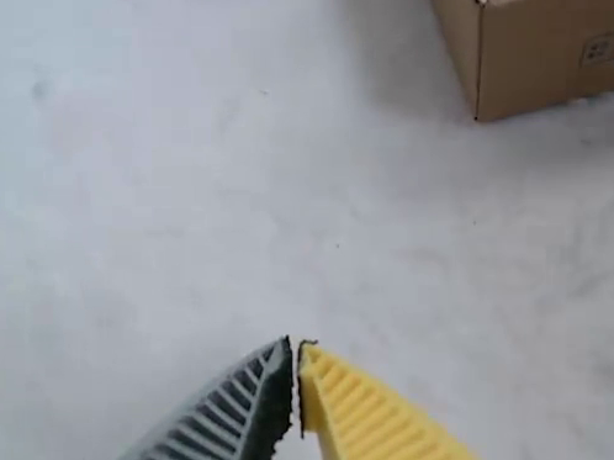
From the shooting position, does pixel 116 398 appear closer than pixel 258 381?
No

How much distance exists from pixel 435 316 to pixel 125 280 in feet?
0.409

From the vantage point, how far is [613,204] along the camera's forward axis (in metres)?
0.179

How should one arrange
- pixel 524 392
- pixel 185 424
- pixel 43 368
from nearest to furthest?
pixel 185 424 → pixel 524 392 → pixel 43 368

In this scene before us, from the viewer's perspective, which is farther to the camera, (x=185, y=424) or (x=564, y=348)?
(x=564, y=348)

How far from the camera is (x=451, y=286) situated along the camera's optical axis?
0.180m

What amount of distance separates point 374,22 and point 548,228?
0.404 feet

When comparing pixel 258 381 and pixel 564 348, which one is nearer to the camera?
pixel 258 381

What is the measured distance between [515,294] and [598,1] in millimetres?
93

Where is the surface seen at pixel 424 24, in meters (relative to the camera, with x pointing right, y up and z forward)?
(0.051, 0.088, 0.240)

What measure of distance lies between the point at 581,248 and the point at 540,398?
0.165 ft

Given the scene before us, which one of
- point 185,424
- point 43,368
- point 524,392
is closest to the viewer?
point 185,424

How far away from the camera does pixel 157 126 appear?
0.259 metres

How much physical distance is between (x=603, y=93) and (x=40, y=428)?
24.0 centimetres

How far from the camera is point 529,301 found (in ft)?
0.560

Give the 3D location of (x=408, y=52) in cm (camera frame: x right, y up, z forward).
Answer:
(4.3, 7.4, 23.4)

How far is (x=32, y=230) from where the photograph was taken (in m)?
0.251

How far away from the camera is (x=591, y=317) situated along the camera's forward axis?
16.4cm

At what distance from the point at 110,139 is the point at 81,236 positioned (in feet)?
0.160

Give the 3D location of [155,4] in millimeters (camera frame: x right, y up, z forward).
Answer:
(-78, 117, 297)

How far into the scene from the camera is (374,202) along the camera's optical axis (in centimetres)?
20.4

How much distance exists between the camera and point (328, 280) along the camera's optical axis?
0.646 feet

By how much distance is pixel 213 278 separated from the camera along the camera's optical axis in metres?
0.215
